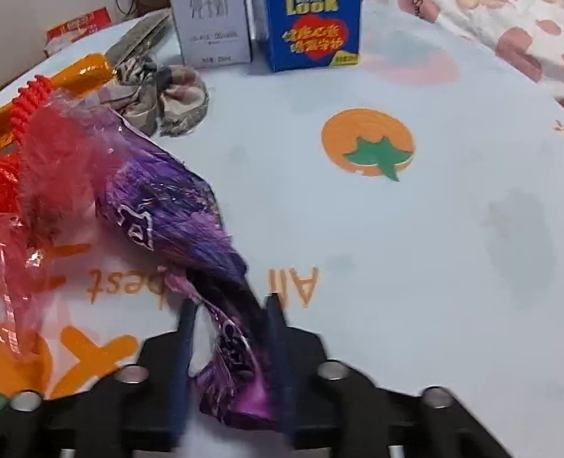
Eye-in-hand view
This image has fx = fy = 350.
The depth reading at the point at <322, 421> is 2.7 inches.
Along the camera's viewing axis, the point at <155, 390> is 2.8 inches out.
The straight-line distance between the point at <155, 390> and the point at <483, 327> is 5.1 inches.
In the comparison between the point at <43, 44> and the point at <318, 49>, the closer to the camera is the point at <318, 49>.
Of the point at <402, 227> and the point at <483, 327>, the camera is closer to the point at <483, 327>.
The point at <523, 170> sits 7.1 inches from the camera.
